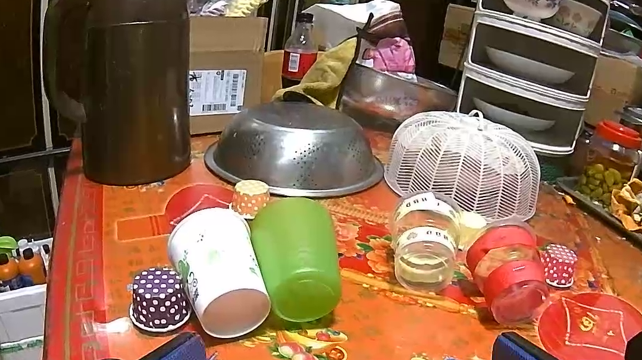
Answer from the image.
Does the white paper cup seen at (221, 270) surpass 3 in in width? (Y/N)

N

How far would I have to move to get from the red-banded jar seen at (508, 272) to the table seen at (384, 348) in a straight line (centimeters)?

11.8 cm

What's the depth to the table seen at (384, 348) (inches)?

12.9 in

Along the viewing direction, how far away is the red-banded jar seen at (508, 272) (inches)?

13.6 in

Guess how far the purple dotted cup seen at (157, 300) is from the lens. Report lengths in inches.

11.5 in

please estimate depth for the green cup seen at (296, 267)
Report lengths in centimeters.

31.0 cm

